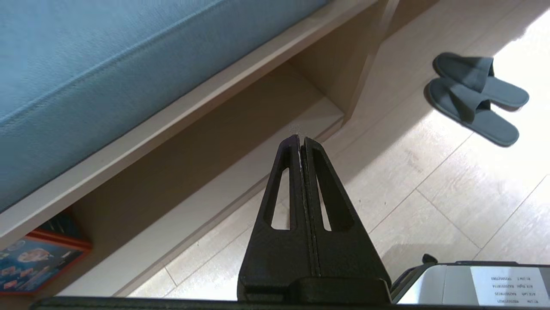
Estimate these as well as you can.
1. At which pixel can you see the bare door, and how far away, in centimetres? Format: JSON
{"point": null, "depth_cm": null}
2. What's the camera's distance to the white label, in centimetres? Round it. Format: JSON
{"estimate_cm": 40}
